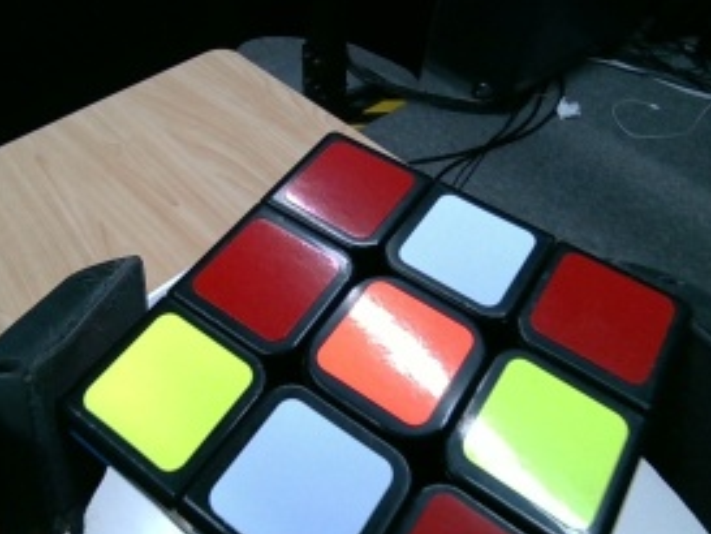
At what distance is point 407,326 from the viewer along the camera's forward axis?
0.073m

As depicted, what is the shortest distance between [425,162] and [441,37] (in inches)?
15.70

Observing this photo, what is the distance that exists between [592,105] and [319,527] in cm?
178.4

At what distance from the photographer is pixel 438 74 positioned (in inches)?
65.52

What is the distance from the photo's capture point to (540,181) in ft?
4.702

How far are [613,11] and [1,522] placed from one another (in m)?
1.950

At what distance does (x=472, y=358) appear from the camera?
71 millimetres

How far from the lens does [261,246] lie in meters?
0.079

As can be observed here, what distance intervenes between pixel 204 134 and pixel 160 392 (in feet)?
1.616

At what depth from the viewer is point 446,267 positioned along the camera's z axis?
79mm

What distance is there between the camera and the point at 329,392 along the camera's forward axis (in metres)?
0.068

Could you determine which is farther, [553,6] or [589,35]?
[589,35]

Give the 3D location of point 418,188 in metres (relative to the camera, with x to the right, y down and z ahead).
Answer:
(0.009, -0.012, 0.086)

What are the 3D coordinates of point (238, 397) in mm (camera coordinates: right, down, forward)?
(-14, 16, 67)

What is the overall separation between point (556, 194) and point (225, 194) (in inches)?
43.67

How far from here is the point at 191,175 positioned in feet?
1.602

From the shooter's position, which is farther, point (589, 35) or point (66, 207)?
point (589, 35)

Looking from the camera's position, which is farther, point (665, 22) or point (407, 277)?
point (665, 22)

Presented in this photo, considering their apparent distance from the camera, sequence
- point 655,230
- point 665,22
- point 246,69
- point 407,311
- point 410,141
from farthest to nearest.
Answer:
point 665,22
point 410,141
point 655,230
point 246,69
point 407,311

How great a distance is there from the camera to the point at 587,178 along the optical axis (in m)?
1.445

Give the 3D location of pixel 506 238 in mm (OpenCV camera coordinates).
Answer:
(22, -4, 83)

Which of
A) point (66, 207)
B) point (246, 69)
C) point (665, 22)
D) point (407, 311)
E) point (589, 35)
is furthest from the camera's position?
point (665, 22)
